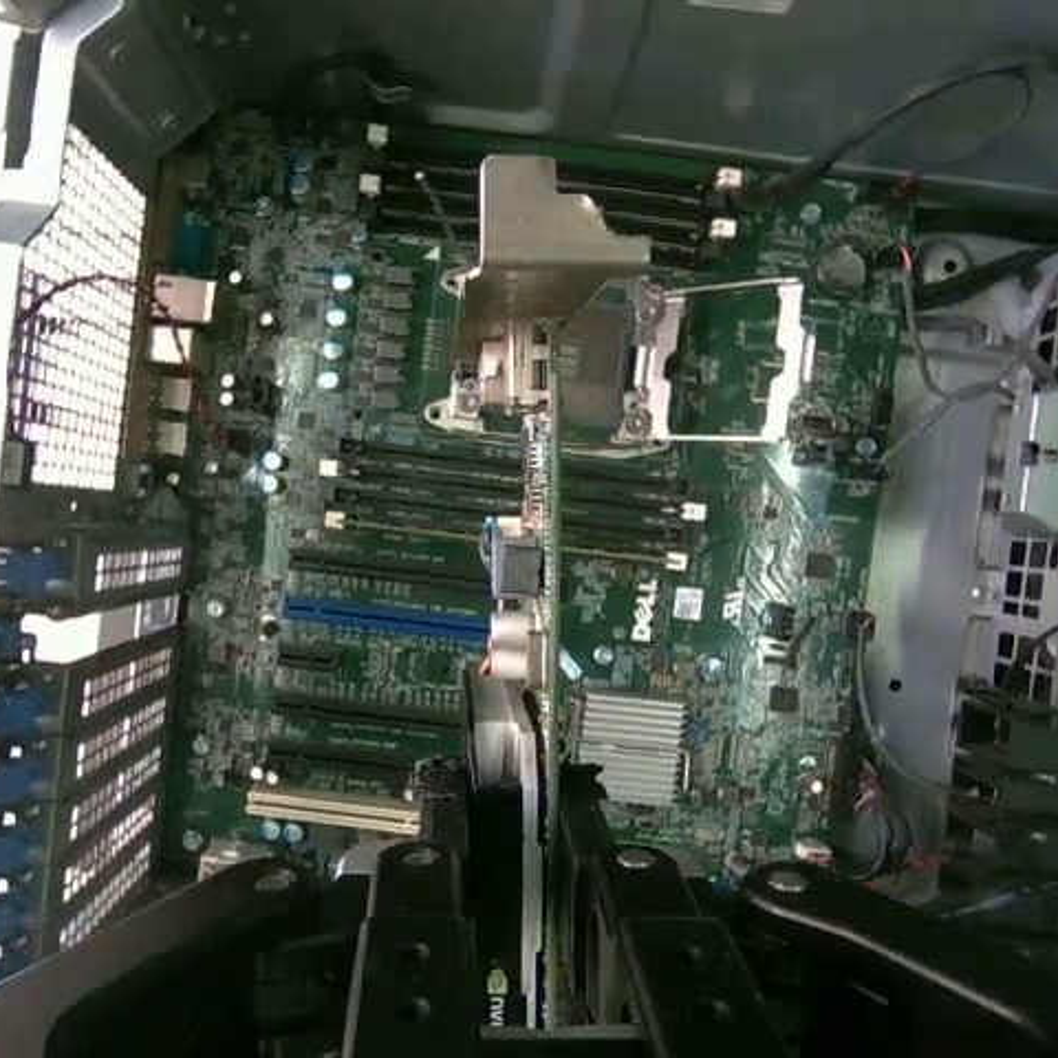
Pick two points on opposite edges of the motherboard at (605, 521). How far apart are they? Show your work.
Physical size ≈ 29.8 cm
Edge pixels: (156, 486), (870, 542)
Size in the image = √((870 − 156)² + (542 − 486)²) = 716 px
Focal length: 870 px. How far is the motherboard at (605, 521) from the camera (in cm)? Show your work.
Distance = focal length × physical size / size in the image = 870 × 29.8 / 716 = 36.2 cm
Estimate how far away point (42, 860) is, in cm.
26.1
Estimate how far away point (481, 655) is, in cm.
36.6
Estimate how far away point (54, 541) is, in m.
0.257
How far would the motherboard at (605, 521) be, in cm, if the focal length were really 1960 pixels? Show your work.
Distance = focal length × physical size / size in the image = 1960 × 29.8 / 716 = 81.6 cm
